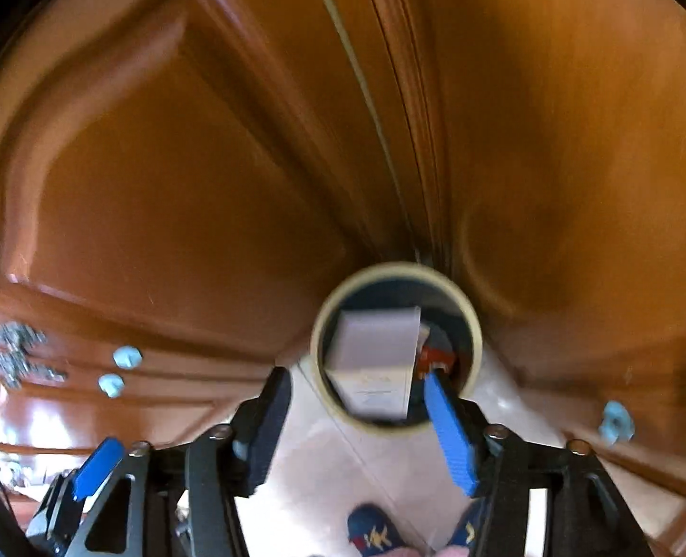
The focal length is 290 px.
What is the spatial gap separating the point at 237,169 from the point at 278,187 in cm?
4.8

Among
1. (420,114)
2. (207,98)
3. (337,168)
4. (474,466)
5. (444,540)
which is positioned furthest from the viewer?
(444,540)

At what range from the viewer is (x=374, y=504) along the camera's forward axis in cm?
48.0

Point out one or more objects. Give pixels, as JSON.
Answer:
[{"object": "bin", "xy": [318, 352]}, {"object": "blurred box", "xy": [373, 357]}]

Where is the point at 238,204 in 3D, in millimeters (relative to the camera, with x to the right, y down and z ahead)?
(-92, -67, 242)

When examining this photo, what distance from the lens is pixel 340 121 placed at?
0.750ft

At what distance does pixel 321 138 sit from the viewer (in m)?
0.235

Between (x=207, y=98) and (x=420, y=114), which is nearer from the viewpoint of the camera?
(x=207, y=98)

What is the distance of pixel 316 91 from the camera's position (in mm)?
192

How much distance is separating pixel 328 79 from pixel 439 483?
2.147ft

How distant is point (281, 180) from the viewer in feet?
0.823

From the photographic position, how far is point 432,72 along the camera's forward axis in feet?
0.449

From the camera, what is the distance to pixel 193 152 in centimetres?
17.8

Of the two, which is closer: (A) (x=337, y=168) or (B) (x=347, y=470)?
(A) (x=337, y=168)

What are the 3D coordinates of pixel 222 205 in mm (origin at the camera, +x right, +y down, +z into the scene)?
(-103, -64, 232)

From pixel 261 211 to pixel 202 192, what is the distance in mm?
67

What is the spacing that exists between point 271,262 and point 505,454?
0.309 m

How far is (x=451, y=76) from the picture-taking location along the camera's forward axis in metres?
0.127
